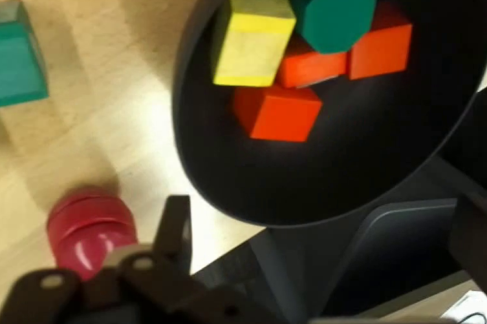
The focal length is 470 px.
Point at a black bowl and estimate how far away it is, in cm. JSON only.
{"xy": [278, 184], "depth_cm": 29.0}
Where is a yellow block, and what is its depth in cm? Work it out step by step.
Location: (255, 16)
Endpoints: (215, 29), (287, 41)
Size in pixels = √((287 - 215)² + (41 - 29)²) = 73 px
Real size ≈ 3.6 cm
Depth = focal length × real size / size in pixels = 470 × 3.6 / 73 = 23.2 cm
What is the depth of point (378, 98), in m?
0.294
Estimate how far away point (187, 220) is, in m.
0.137
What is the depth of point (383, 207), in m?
1.216
